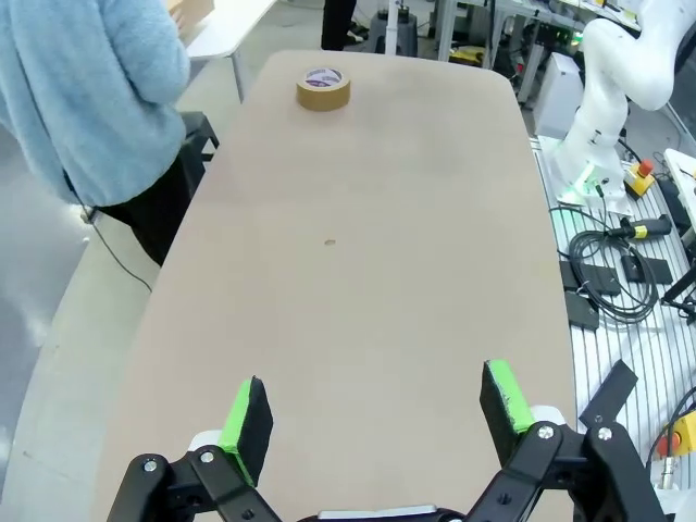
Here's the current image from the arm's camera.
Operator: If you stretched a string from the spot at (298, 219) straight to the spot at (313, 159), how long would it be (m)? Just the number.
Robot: 0.136
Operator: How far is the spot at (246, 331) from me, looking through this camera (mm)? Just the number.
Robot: 497
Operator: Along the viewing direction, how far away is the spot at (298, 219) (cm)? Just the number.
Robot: 59.3
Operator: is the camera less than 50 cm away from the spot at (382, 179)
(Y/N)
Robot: N
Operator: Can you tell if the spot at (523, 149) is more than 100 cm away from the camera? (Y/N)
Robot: N
